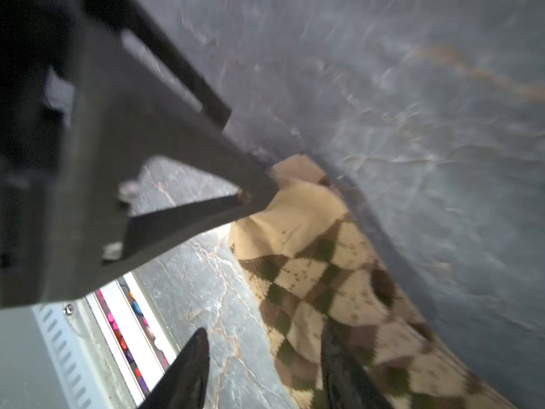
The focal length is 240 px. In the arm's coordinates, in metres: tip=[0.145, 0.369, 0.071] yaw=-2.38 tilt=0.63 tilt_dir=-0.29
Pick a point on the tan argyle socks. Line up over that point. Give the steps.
Tan argyle socks: pixel (326, 281)
Spot straight below the gripper: (290, 310)
Gap right in the picture ≈ 0.019 m
Gap up in the picture ≈ 0.016 m
Picture right, in the arm's axes = (cos(yaw), sin(yaw)) = (cos(-2.38), sin(-2.38)) = (-0.724, -0.690)
Picture up, in the arm's axes = (-sin(yaw), cos(yaw)) = (0.690, -0.724)
Move = gap right · picture right + gap up · picture up = 0.019 · (-0.724, -0.690) + 0.016 · (0.690, -0.724) = (-0.003, -0.025) m
Target = tip + move = (0.145, 0.369) + (-0.003, -0.025) = (0.142, 0.344) m
Distance to move = √((-0.003)² + (-0.025)²) = 0.025 m
Lined up to begin with (within 0.02 m)? 0.025 ≥ 0.02, so no
